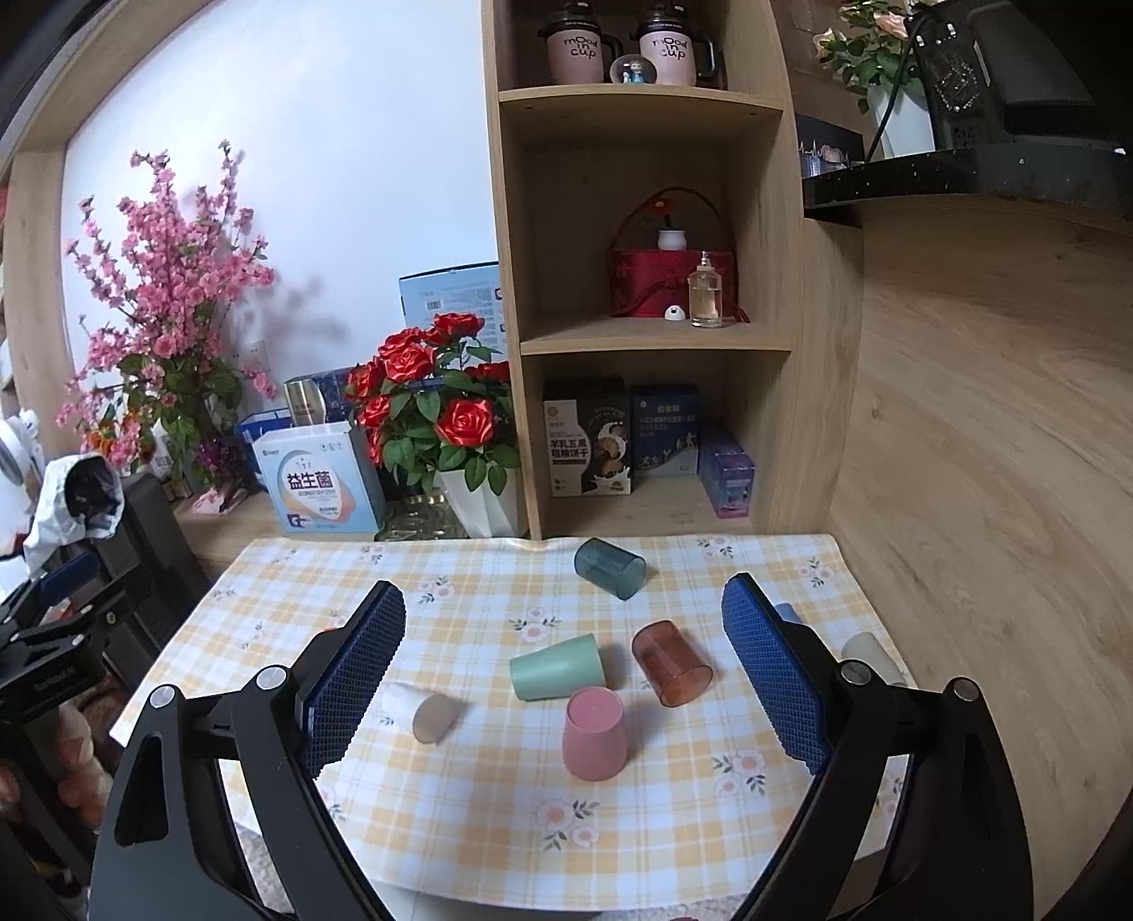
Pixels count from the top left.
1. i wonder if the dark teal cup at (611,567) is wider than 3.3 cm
Yes.
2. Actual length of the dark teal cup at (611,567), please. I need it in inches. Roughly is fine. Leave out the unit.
4
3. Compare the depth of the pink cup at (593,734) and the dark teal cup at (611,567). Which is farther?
dark teal cup
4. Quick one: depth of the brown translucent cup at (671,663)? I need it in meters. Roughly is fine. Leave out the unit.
0.44
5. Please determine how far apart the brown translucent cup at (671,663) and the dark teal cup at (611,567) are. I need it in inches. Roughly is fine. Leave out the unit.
8
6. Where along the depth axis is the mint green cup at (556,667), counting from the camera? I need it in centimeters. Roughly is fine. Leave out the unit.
46
